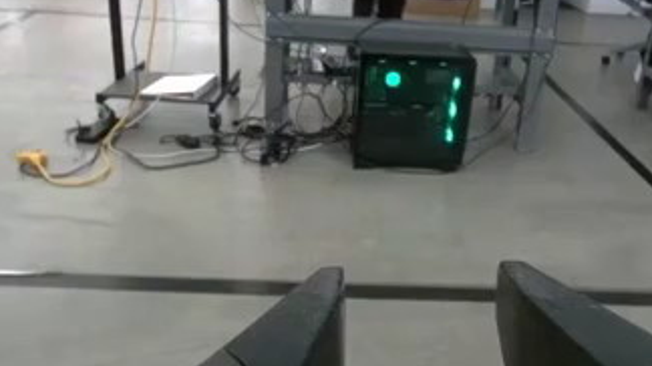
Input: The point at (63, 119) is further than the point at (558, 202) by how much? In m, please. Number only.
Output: 0.49
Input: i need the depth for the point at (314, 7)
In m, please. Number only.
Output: 2.90
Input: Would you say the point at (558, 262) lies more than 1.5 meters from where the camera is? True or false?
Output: True
